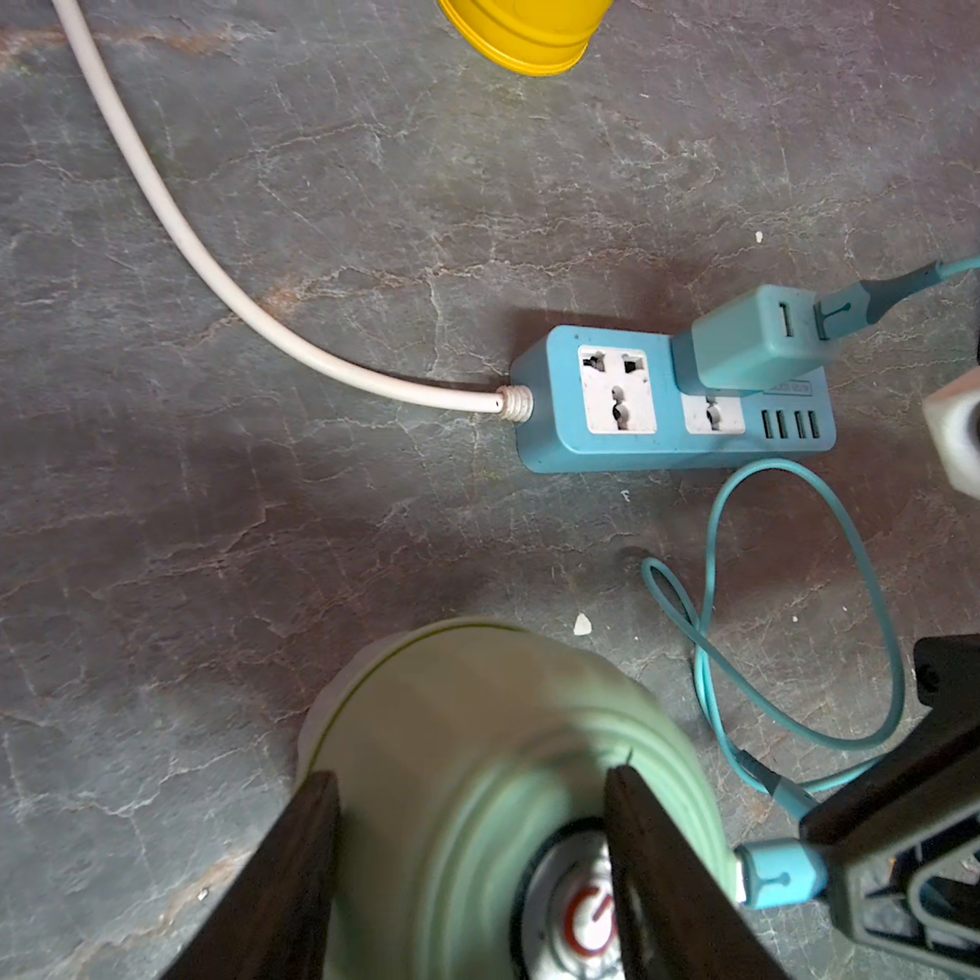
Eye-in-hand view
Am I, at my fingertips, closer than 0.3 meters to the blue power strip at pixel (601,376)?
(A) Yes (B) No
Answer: A
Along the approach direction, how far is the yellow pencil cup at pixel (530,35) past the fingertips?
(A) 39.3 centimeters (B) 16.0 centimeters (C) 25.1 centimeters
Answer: C
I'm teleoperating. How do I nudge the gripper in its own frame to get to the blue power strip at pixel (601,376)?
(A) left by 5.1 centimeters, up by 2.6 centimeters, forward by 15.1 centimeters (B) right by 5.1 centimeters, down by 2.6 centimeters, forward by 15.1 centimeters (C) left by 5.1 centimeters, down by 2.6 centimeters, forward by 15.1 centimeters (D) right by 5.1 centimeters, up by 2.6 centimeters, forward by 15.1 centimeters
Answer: D
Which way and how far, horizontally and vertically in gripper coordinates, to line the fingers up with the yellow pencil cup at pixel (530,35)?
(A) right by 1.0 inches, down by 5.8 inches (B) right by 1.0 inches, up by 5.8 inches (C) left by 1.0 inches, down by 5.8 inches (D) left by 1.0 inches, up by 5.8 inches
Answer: B
